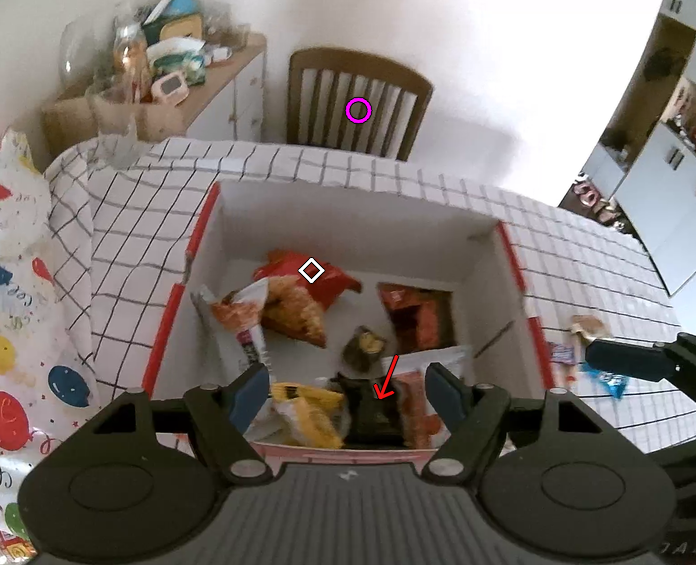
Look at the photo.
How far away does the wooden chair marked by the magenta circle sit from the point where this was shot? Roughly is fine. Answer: 38 inches.
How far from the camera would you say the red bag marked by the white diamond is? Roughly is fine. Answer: 11 inches.
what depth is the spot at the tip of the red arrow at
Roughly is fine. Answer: 10 inches.
